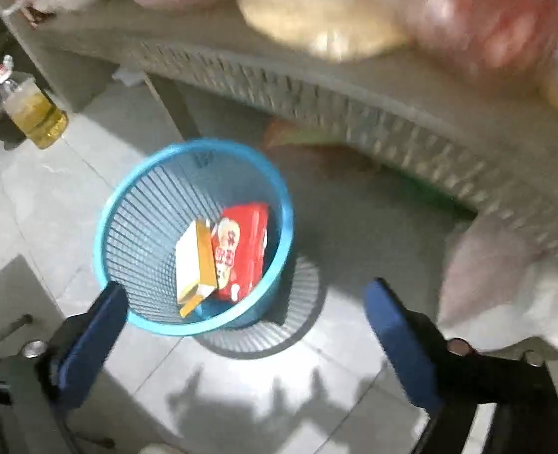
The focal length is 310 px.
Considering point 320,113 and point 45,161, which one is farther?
point 45,161

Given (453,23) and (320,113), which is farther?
(320,113)

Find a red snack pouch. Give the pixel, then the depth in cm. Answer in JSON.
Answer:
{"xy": [242, 248], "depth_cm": 38.8}

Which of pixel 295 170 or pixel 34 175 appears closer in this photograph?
pixel 295 170

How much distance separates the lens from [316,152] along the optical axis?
590 mm

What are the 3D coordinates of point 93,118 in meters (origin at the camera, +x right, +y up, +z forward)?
(-0.601, 0.349, 0.816)

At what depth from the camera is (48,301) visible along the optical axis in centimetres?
54.4

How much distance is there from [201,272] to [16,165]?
98.9cm

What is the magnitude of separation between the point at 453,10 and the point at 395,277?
0.419 metres

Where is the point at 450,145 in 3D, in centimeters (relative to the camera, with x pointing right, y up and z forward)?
(11.0, 4.9, 16.7)

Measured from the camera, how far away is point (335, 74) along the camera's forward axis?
0.633 feet

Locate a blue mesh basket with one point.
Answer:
(135, 223)

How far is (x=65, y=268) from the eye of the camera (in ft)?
1.897

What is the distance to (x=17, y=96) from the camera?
0.638 meters

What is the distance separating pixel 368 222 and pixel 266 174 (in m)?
0.251

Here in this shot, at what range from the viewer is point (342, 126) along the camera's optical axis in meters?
0.222

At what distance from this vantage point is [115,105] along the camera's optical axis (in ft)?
2.704

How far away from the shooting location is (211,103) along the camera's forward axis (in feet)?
2.361

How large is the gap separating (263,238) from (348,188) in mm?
248
